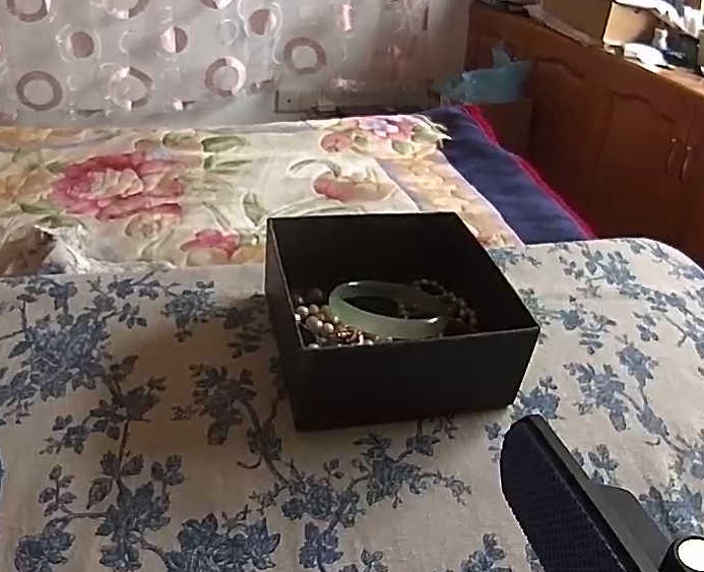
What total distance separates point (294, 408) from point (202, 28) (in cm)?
194.7

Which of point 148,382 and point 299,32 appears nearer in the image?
point 148,382

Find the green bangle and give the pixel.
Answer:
[391, 310]

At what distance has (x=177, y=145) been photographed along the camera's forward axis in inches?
52.03

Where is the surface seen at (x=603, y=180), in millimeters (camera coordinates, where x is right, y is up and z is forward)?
(761, 301, 1747)

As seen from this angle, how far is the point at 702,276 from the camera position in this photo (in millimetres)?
494

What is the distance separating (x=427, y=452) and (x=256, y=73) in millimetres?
2014

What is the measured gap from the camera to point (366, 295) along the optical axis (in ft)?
1.31

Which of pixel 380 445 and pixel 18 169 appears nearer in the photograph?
pixel 380 445

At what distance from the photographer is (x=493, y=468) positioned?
309mm

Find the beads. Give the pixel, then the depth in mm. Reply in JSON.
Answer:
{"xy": [322, 322], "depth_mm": 345}

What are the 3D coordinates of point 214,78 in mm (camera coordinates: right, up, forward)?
(-469, 727, 2069)

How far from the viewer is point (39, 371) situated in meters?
0.33

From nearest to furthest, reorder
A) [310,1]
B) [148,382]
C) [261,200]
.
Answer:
[148,382] → [261,200] → [310,1]

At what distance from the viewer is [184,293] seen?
40.6cm

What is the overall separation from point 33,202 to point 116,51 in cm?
105.7

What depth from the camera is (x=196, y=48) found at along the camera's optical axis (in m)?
1.99

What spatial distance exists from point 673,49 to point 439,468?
1.83 m

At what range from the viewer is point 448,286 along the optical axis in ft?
1.37
